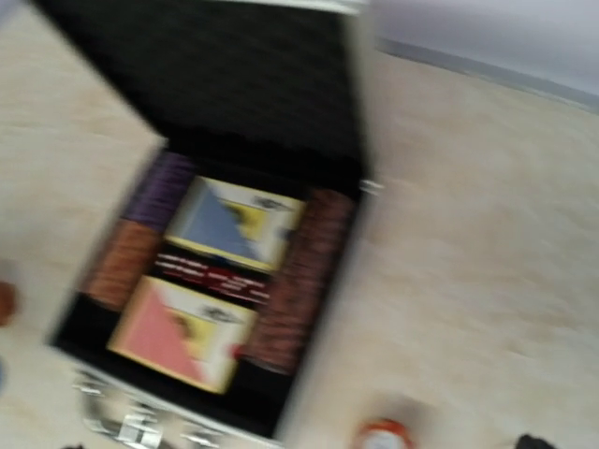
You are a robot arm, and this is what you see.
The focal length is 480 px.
From where the picture was taken, pixel (x=358, y=164) is about 0.353 meters away.
Pixel (x=589, y=297) sits 0.338 meters from the camera.
In this photo, of pixel (x=272, y=29) and pixel (x=594, y=328), the one closer to the camera is pixel (x=272, y=29).
